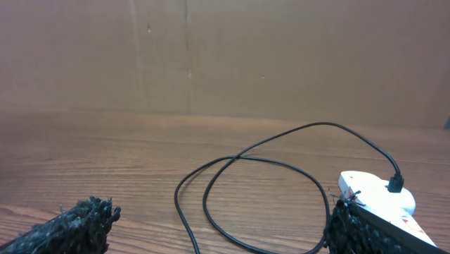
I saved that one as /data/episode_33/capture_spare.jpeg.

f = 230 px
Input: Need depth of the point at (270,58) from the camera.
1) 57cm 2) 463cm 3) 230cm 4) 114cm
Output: 1) 57cm
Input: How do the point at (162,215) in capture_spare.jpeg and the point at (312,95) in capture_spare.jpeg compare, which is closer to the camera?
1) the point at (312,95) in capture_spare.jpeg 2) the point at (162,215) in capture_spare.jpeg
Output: 2) the point at (162,215) in capture_spare.jpeg
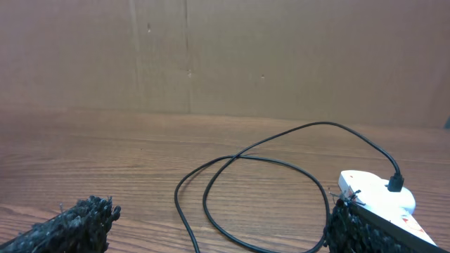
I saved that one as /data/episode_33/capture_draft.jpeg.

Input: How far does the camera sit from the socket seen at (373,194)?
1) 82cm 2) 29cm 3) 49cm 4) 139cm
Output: 2) 29cm
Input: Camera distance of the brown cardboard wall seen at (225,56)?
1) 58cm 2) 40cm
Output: 1) 58cm
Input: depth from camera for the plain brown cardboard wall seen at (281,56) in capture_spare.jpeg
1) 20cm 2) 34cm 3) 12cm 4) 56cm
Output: 4) 56cm
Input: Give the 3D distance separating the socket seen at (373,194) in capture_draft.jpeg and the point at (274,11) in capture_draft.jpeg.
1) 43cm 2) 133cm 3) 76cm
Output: 1) 43cm
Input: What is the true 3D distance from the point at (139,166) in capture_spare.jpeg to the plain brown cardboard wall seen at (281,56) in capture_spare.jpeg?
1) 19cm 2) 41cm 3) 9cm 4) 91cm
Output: 2) 41cm
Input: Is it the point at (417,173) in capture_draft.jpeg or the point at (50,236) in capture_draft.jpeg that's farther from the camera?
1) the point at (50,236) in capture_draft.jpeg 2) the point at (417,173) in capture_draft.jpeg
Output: 2) the point at (417,173) in capture_draft.jpeg
